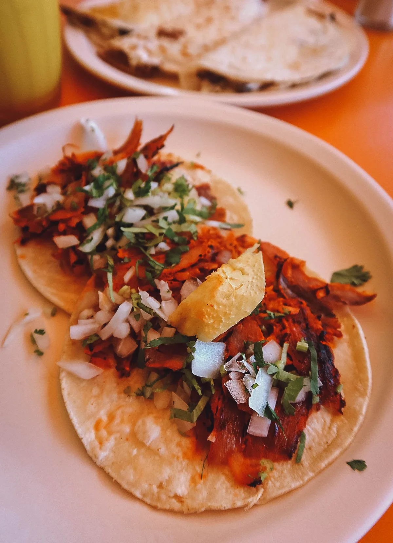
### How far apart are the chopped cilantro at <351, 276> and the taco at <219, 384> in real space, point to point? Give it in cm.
around 9.1 centimetres

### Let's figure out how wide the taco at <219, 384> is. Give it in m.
around 0.114 metres

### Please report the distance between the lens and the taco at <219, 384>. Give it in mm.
around 174 millimetres

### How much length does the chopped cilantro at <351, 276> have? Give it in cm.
around 1.9 centimetres

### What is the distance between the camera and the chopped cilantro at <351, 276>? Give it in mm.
around 225 millimetres

